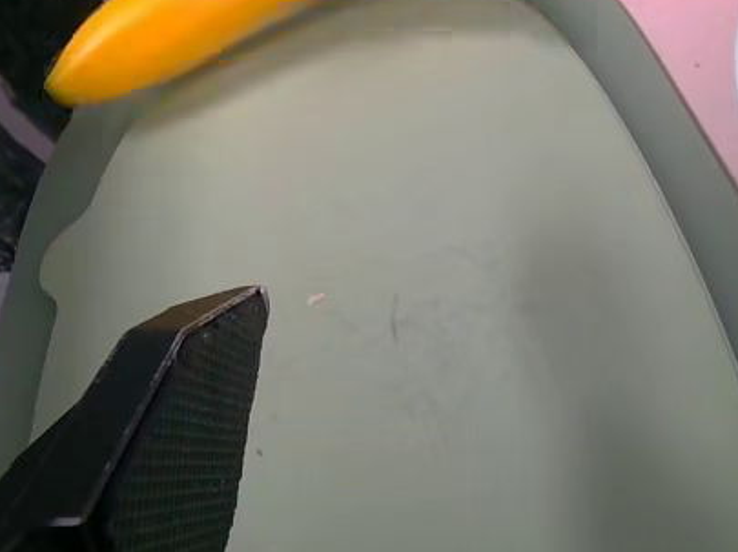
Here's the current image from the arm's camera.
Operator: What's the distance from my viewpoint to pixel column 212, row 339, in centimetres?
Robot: 8.3 cm
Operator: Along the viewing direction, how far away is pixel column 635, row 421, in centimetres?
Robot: 14.6 cm
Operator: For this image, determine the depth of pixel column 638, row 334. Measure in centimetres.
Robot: 15.7 cm
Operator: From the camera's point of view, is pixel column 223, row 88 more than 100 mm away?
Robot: Yes
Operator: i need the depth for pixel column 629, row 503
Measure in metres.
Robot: 0.137 m
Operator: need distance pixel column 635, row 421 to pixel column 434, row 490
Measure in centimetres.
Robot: 4.5 cm
